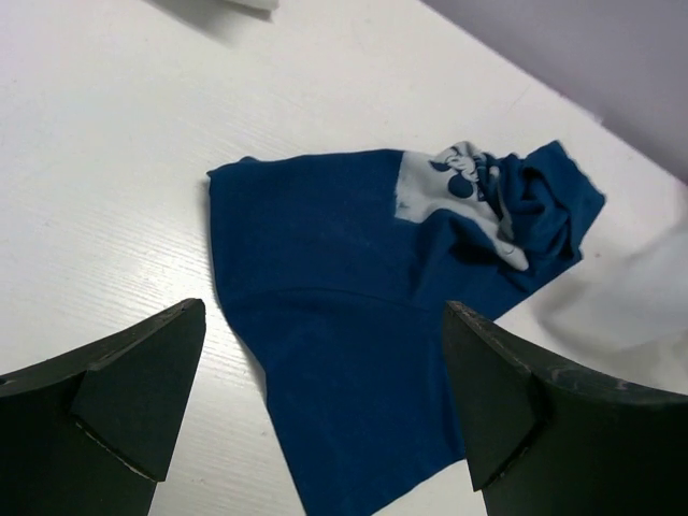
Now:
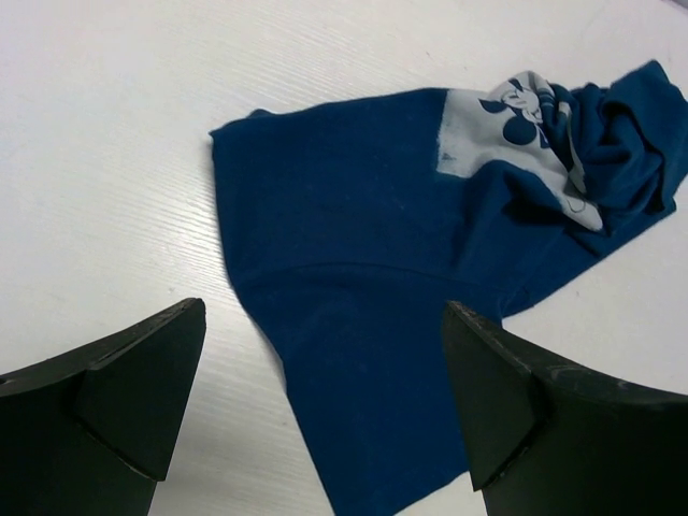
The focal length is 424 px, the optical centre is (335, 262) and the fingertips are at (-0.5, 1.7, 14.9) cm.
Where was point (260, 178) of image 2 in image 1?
[249, 214]
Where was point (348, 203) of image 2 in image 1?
[323, 239]
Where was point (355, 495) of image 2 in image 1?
[327, 502]
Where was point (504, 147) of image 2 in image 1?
[449, 199]
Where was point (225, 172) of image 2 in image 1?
[219, 206]
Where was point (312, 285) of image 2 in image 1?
[291, 307]
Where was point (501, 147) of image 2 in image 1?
[446, 199]
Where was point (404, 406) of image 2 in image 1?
[370, 419]
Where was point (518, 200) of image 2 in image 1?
[461, 242]
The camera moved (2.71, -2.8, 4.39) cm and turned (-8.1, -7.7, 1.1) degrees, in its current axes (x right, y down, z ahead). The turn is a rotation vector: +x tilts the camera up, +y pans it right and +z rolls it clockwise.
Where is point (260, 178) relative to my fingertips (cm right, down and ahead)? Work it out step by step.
Same point in image 1: (249, 214)
Lens distortion: small
With the camera's turn undone = (249, 214) rotated by (8.1, 7.7, -1.1) degrees = (304, 154)
Disparity in x = 304 - 260 = 44 px
Pixels from centre = 304 - 335 = -31 px
Depth = (focal length · move right - pixels from centre · move ahead) / disparity = (424 · 2.71 - (-31) · 4.39) / 44 = (1149.04 - (-136.09)) / 44 = 1285.13 / 44 = 29.2 cm
Right of the camera = (x - centre x) · depth / focal length = (260 - 335) · 29.2 / 424 = -5.2 cm
Down from the camera = (y - centre y) · depth / focal length = (178 - 262) · 29.2 / 424 = -5.8 cm
Offset = (right, down, depth) - fingertips = (-5.2, -5.8, 29.2) - (-0.5, 1.7, 14.9) = (-4.7, -7.5, 14.3) cm
If I closed now, would that point be between the fingertips? no
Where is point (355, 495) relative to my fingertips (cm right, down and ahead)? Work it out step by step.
Same point in image 1: (327, 502)
Lens distortion: small
With the camera's turn undone = (327, 502) rotated by (8.1, 7.7, -1.1) degrees = (387, 429)
Disparity in y = 429 - 495 = -66 px
Pixels from centre = 429 - 262 = 167 px
Depth = (focal length · move down - pixels from centre · move ahead) / disparity = (424 · (-2.8) - 167 · 4.39) / (-66) = (-1187.2 - 733.13) / (-66) = -1920.33 / (-66) = 29.1 cm
Right of the camera ≈ 1.4 cm
Down from the camera ≈ 16.2 cm
Offset = (right, down, depth) - fingertips = (1.4, 16.2, 29.1) - (-0.5, 1.7, 14.9) = (1.9, 14.5, 14.2) cm
If I closed now, would that point be between the fingertips? no
